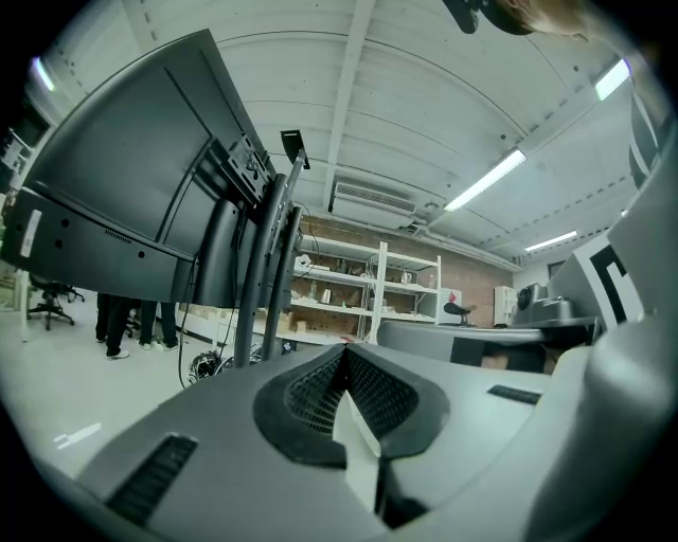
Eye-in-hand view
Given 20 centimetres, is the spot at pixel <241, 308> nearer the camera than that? nope
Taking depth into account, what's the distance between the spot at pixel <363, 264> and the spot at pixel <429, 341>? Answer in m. 2.759 metres
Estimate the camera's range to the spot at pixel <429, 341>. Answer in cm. 8.4 centimetres
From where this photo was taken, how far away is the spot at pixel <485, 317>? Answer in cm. 313.7 centimetres
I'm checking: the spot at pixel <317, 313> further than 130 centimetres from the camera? yep
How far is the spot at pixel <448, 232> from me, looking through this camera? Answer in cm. 331.1 centimetres
